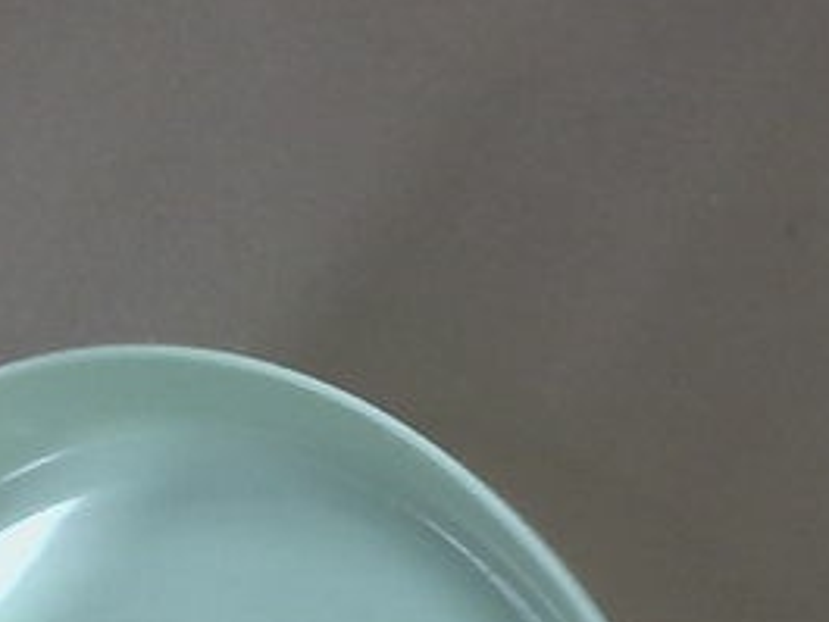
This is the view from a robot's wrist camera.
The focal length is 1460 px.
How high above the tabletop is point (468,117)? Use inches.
0.0 inches

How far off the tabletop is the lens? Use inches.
7.7 inches

